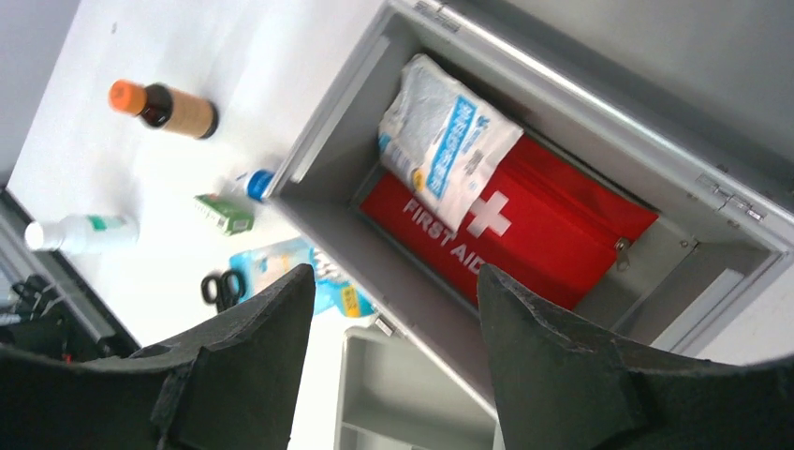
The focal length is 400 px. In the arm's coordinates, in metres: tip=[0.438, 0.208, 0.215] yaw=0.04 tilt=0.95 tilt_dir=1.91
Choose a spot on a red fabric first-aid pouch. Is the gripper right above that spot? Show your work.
Red fabric first-aid pouch: at (547, 227)
Where the gripper would land: (481, 248)
Error right in the picture ≈ 0.048 m
Error up in the picture ≈ 0.016 m
Picture right, in the arm's axes = (cos(yaw), sin(yaw)) = (cos(0.04), sin(0.04)) = (0.999, 0.040)
Picture up, in the arm's axes = (-sin(yaw), cos(yaw)) = (-0.040, 0.999)
Move = error right × picture right + error up × picture up = 0.048 × (0.999, 0.040) + 0.016 × (-0.040, 0.999) = (0.047, 0.018) m
Target = tip + move = (0.438, 0.208) + (0.047, 0.018) = (0.485, 0.226) m
Length of the move = √(0.047² + 0.018²) = 0.050 m
Lined up (within 0.02 m)? 0.050 ≥ 0.02, so no
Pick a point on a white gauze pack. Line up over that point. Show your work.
White gauze pack: at (448, 138)
Where the gripper would land: (481, 248)
Error right in the picture ≈ -0.019 m
Error up in the picture ≈ 0.079 m
Picture right, in the arm's axes = (cos(yaw), sin(yaw)) = (cos(0.04), sin(0.04)) = (0.999, 0.040)
Picture up, in the arm's axes = (-sin(yaw), cos(yaw)) = (-0.040, 0.999)
Move = error right × picture right + error up × picture up = -0.019 × (0.999, 0.040) + 0.079 × (-0.040, 0.999) = (-0.022, 0.078) m
Target = tip + move = (0.438, 0.208) + (-0.022, 0.078) = (0.416, 0.286) m
Length of the move = √((-0.022)² + 0.078²) = 0.081 m
Lined up already (within 0.02 m)? 0.081 ≥ 0.02, so no
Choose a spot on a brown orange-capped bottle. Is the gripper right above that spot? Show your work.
Brown orange-capped bottle: at (172, 110)
Where the gripper would land: (481, 248)
Error right in the picture ≈ -0.300 m
Error up in the picture ≈ 0.131 m
Picture right, in the arm's axes = (cos(yaw), sin(yaw)) = (cos(0.04), sin(0.04)) = (0.999, 0.040)
Picture up, in the arm's axes = (-sin(yaw), cos(yaw)) = (-0.040, 0.999)
Move = error right × picture right + error up × picture up = -0.300 × (0.999, 0.040) + 0.131 × (-0.040, 0.999) = (-0.305, 0.119) m
Target = tip + move = (0.438, 0.208) + (-0.305, 0.119) = (0.133, 0.327) m
Length of the move = √((-0.305)² + 0.119²) = 0.327 m
Lined up (within 0.02 m)? 0.327 ≥ 0.02, so no
